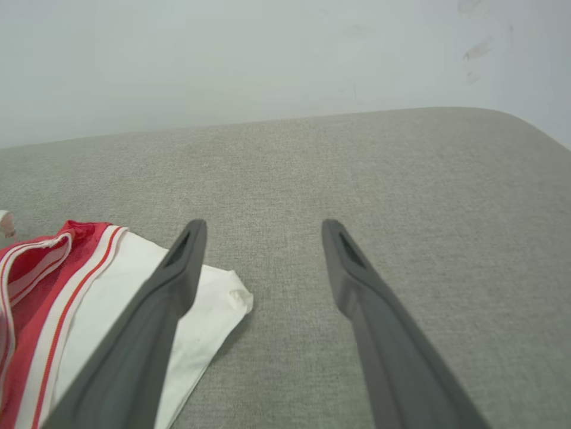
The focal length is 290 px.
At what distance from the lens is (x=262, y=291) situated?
0.190m

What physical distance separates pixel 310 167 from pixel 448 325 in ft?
0.576

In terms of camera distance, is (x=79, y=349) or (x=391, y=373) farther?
(x=79, y=349)

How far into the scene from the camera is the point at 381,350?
68mm

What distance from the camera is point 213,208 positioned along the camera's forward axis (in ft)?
0.819

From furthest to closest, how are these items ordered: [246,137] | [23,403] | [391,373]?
1. [246,137]
2. [23,403]
3. [391,373]

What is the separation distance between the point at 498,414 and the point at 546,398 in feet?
0.090

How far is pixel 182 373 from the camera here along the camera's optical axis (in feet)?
0.502

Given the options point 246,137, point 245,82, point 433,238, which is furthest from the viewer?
point 245,82

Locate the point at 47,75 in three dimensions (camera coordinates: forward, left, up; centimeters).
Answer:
(49.1, 44.5, 26.0)

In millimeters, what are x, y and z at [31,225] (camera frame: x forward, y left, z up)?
(245, 235, -10)

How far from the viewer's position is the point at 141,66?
0.493 meters

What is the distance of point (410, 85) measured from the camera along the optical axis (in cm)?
54.4

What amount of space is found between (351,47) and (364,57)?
0.095 ft

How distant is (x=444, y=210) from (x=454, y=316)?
0.093 m

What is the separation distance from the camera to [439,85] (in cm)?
54.6

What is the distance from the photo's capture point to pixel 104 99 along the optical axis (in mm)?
528

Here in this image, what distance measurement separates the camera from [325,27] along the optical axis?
0.474 m

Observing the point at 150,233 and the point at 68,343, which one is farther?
the point at 150,233

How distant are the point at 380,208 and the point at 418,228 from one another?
0.032 meters

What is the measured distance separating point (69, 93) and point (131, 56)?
0.508 feet

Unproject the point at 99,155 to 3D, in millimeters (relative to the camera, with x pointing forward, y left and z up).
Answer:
(343, 234, 75)

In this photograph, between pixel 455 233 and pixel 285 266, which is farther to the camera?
pixel 455 233
